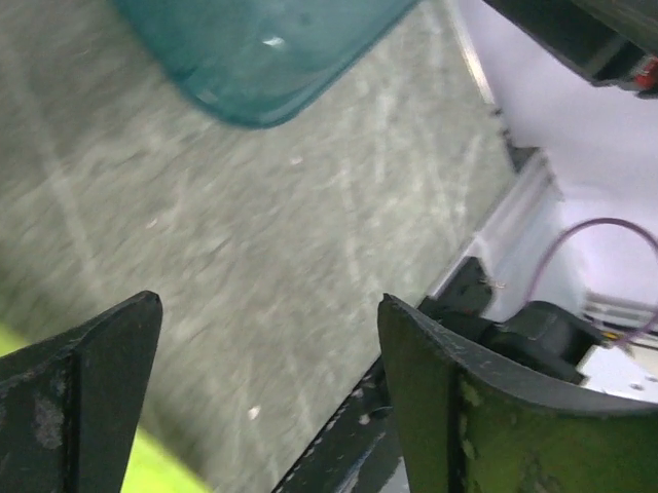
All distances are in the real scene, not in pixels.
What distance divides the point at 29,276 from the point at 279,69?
24.1 centimetres

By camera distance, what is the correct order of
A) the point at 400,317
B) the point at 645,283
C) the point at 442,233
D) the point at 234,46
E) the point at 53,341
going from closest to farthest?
1. the point at 53,341
2. the point at 400,317
3. the point at 234,46
4. the point at 442,233
5. the point at 645,283

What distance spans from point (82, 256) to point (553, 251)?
0.607m

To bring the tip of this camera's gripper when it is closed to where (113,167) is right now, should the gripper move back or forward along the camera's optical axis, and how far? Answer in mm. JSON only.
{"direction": "forward", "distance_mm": 140}

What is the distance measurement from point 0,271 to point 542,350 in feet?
1.338

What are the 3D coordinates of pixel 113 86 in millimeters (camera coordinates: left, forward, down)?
(144, 283, -107)

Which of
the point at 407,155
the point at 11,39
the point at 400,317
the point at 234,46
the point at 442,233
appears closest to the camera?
the point at 400,317

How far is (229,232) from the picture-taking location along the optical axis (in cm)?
34.5

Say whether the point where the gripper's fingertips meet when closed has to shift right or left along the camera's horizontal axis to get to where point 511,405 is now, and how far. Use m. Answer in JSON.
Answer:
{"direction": "right", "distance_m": 0.046}

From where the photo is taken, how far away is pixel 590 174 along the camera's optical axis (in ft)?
1.915

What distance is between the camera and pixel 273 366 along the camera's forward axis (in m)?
0.382

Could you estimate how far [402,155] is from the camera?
45.8 cm

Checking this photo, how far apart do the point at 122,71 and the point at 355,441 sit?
388 millimetres

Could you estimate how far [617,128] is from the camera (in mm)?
525

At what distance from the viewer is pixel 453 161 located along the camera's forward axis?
1.670 ft

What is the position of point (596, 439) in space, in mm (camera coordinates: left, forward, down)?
(-28, 50, 21)

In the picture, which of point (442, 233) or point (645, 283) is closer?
point (442, 233)

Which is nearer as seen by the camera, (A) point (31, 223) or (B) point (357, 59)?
(A) point (31, 223)

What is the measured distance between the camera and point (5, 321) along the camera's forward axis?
25.5cm

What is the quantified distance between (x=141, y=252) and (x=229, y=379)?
12.8 centimetres

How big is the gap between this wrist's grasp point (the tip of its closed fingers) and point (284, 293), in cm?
23.6

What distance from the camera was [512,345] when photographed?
397 mm

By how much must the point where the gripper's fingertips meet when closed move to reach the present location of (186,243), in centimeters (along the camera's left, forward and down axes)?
(8.6, 17.6, -2.0)

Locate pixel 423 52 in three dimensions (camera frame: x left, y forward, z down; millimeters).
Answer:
(-95, 463, -198)

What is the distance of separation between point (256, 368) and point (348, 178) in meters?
0.189

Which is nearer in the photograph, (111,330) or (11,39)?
(111,330)

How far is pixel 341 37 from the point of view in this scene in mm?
396
